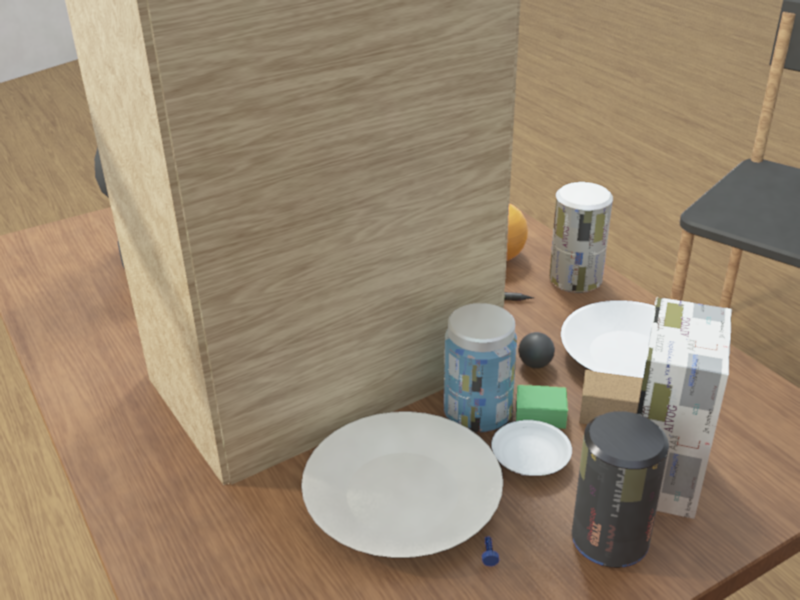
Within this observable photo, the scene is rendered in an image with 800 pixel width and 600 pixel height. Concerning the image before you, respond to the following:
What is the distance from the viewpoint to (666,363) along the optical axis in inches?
28.12

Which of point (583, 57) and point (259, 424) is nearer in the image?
point (259, 424)

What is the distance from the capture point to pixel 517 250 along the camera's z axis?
1.134 m

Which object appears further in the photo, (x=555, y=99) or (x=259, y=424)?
(x=555, y=99)

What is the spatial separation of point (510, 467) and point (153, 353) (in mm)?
378

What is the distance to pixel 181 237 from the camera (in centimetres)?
69.1

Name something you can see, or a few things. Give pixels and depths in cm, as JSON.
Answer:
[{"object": "box", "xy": [685, 393], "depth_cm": 72.3}, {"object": "jar", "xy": [480, 367], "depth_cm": 84.0}]

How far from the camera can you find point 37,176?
327.0 cm

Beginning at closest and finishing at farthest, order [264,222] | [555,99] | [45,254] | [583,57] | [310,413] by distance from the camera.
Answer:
[264,222] < [310,413] < [45,254] < [555,99] < [583,57]

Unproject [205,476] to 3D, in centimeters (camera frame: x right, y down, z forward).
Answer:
(-18.5, 16.8, 84.8)

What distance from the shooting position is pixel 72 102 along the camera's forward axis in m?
3.887

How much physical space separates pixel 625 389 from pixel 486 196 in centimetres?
23.7

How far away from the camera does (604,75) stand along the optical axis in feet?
13.265

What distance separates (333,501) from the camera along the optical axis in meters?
0.805

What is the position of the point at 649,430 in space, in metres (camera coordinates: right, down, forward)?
(0.199, 0.104, 0.710)

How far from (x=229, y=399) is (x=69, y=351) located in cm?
32.4

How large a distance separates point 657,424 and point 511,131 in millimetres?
299

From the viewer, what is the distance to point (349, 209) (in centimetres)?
76.7
